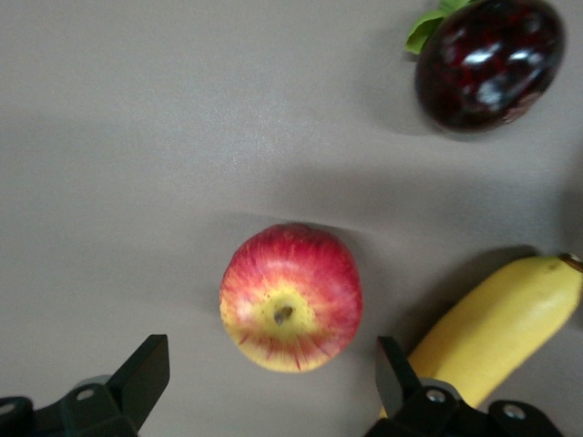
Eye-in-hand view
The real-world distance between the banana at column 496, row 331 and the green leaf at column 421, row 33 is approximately 15.8 cm.
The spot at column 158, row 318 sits 24.5 cm from the camera.
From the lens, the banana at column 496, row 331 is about 17.8 cm away.
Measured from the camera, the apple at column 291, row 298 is 16.5 cm away.
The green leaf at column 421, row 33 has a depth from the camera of 18.0 cm.
